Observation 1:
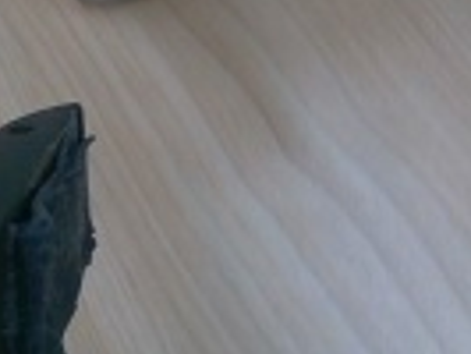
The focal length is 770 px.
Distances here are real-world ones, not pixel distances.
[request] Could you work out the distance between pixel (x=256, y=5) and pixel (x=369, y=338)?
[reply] 0.109m
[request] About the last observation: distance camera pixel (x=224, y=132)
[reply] 0.230m
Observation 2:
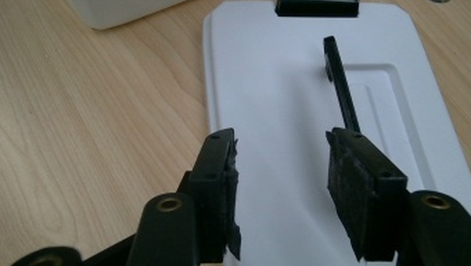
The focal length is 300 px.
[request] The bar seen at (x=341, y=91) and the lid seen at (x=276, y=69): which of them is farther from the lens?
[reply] the lid
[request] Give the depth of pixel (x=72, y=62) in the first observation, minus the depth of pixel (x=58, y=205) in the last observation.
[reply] 0.037m
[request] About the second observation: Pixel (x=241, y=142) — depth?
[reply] 0.193m
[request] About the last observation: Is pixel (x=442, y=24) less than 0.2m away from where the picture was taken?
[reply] no
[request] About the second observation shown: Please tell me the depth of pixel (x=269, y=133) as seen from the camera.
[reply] 0.196m
